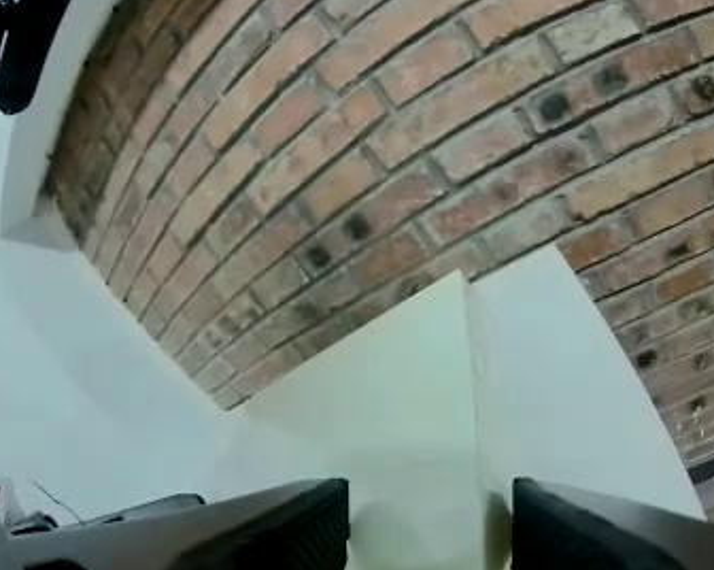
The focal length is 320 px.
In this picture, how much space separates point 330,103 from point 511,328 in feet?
1.171

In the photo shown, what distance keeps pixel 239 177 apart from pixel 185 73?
0.623 ft

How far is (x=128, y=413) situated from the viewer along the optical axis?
644mm

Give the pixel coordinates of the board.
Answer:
(398, 413)

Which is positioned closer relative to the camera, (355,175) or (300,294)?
(355,175)

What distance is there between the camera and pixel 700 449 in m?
0.406

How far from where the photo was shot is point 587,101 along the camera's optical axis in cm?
29.5

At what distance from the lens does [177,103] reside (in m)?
0.471

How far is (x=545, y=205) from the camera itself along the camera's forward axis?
0.362 metres

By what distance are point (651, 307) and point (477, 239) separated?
0.289 metres

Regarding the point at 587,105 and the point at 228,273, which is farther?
the point at 228,273

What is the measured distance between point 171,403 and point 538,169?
88.1cm

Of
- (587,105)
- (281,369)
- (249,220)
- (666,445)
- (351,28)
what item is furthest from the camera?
(281,369)

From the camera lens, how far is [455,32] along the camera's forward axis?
1.047ft

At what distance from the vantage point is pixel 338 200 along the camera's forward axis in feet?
1.490

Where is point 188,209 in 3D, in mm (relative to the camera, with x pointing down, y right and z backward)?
(-133, -296, -548)

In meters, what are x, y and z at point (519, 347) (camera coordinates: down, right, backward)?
(0.057, 0.149, -0.266)

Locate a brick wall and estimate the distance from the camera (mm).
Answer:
(591,94), 290 mm

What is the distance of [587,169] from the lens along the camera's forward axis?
32.5cm
